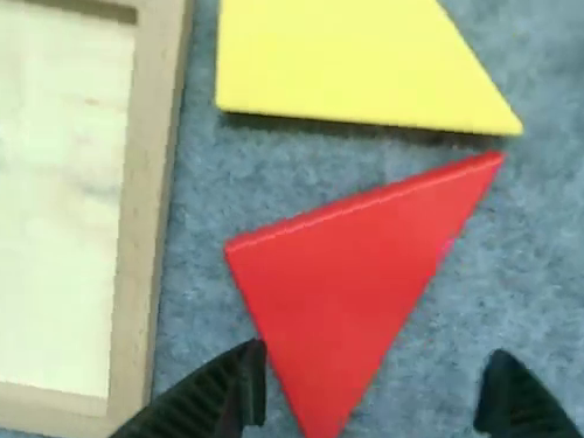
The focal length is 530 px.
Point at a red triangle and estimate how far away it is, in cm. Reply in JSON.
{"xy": [331, 279], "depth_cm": 13.0}
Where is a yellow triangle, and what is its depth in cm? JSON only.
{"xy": [357, 49], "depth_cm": 11.3}
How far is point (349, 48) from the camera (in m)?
0.113
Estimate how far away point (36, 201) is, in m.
0.132
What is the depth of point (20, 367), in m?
0.148
